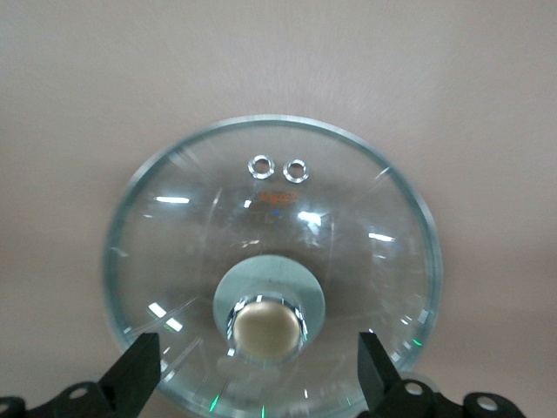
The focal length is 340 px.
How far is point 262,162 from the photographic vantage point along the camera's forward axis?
0.222 meters

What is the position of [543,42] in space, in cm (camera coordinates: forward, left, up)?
(20.8, -16.2, 10.5)

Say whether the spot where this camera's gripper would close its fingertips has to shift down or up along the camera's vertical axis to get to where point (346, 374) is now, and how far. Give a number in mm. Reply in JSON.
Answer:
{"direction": "down", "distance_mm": 59}

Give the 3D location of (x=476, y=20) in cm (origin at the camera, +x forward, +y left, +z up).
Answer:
(20.5, -12.0, 11.8)

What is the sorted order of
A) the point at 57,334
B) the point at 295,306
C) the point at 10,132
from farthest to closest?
the point at 57,334
the point at 10,132
the point at 295,306

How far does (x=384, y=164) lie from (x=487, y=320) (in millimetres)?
142

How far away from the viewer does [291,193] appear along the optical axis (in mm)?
226

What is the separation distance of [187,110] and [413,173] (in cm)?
15.3

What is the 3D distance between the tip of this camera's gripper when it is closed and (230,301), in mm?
42

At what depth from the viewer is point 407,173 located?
0.224 meters

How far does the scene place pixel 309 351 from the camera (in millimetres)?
249

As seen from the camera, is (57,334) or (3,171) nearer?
(3,171)

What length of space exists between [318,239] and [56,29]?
8.33 inches

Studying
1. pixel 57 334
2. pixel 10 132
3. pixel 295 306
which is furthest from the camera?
pixel 57 334

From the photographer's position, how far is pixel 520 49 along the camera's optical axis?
0.208 metres

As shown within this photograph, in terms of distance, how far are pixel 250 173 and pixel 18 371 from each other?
231 mm

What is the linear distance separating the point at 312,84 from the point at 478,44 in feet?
0.347

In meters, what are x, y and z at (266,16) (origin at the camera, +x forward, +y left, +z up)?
(0.204, 0.009, 0.119)

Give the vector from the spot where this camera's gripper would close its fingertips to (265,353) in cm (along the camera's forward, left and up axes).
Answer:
(2.1, -0.2, -1.5)

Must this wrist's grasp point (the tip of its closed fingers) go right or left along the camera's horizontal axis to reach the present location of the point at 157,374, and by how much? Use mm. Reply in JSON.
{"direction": "left", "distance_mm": 44}

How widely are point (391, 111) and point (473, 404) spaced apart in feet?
0.557

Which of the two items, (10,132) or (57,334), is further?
(57,334)

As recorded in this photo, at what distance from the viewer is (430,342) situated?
24.9cm

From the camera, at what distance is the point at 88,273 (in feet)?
0.778

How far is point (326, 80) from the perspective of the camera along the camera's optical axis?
21.1cm

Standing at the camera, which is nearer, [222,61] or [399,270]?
[222,61]

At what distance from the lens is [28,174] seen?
223 mm
